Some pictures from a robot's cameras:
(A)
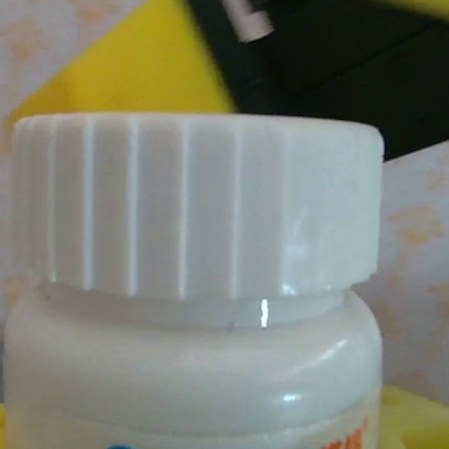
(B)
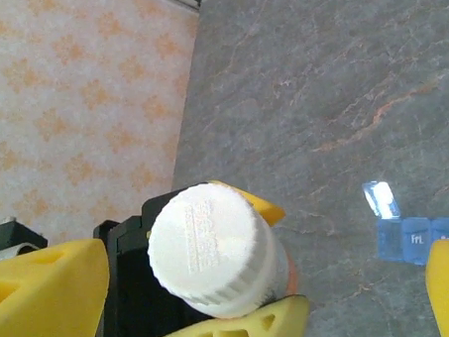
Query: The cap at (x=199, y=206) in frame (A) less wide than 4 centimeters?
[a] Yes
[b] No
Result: [a] Yes
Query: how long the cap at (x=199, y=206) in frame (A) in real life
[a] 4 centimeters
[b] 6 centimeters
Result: [a] 4 centimeters
